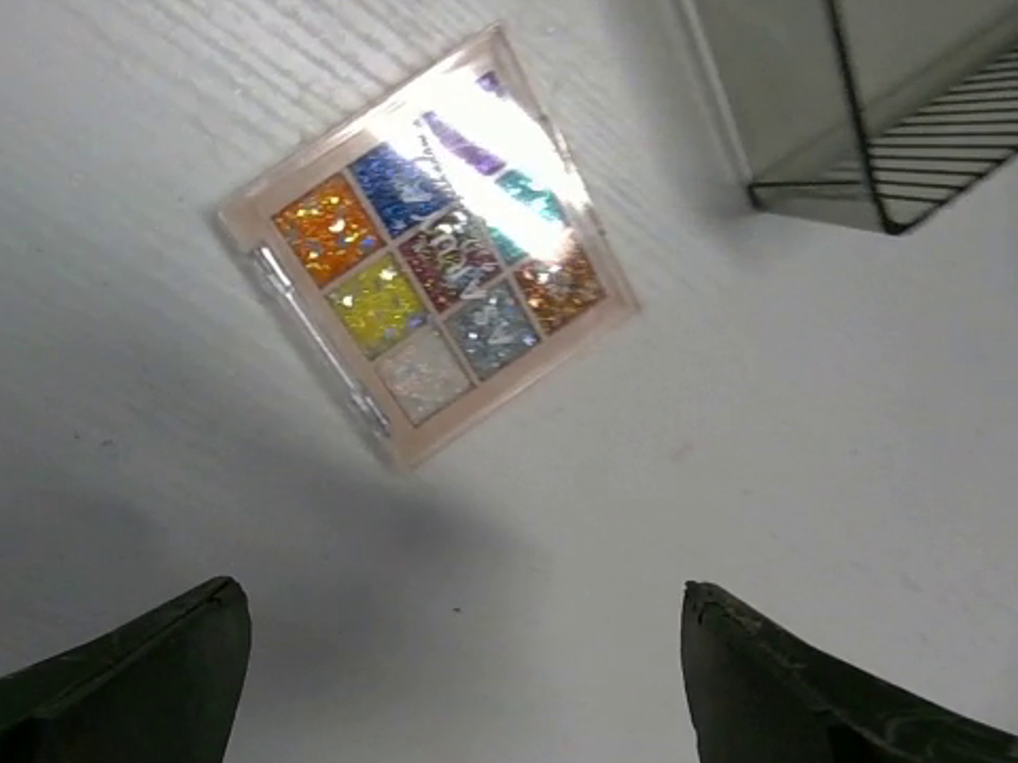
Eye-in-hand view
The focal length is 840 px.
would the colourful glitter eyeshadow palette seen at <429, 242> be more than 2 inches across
Yes
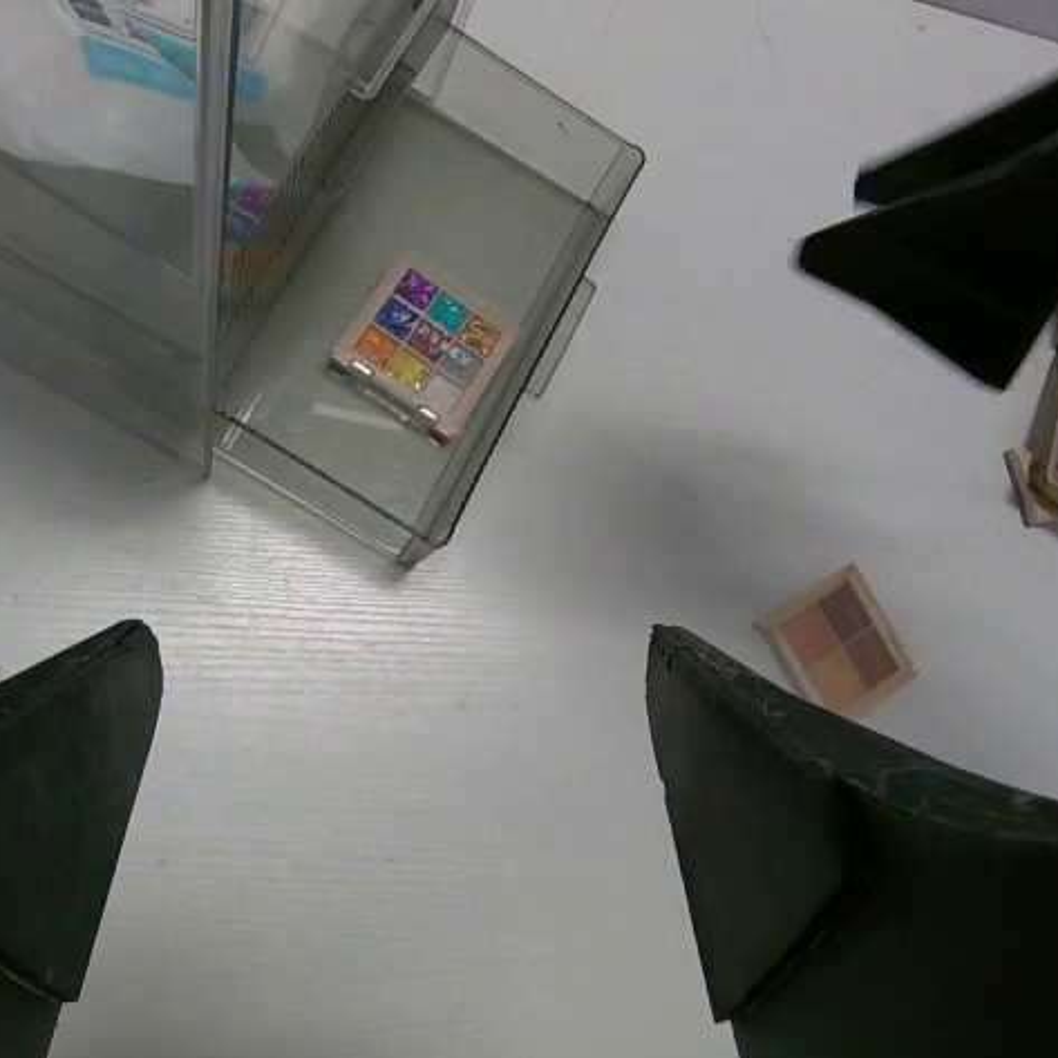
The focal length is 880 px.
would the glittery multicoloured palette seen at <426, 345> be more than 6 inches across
No
